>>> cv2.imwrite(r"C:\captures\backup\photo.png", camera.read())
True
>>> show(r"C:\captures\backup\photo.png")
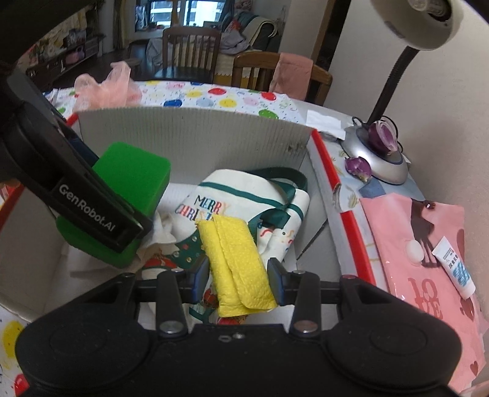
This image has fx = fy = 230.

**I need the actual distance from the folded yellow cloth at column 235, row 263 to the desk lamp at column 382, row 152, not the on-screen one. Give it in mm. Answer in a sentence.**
My estimate is 393 millimetres.

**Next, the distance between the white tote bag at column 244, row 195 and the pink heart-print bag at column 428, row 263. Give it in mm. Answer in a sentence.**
My estimate is 307 millimetres.

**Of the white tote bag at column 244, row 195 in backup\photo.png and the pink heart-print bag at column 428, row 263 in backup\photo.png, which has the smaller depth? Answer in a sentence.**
The white tote bag is in front.

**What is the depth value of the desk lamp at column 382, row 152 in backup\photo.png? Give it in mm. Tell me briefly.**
Roughly 375 millimetres from the viewpoint.

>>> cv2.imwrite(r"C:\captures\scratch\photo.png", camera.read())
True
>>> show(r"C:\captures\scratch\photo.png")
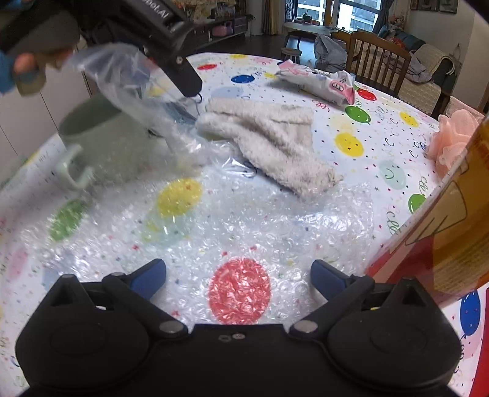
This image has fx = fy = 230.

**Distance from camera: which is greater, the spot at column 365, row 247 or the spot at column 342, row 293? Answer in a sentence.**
The spot at column 365, row 247, it's more distant.

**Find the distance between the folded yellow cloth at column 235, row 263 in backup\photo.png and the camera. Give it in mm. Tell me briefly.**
142 millimetres.

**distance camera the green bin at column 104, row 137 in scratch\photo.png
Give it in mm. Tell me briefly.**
Around 157 millimetres.

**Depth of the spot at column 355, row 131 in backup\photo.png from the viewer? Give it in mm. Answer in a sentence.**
Its depth is about 423 millimetres.

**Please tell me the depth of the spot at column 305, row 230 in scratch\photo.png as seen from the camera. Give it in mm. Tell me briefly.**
Approximately 179 millimetres.

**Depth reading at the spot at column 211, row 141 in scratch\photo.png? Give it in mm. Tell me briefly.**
Somewhere near 228 millimetres.

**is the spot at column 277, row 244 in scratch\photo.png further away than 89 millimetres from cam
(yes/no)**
yes

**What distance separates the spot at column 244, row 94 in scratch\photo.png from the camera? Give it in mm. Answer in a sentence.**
The depth is 318 millimetres.

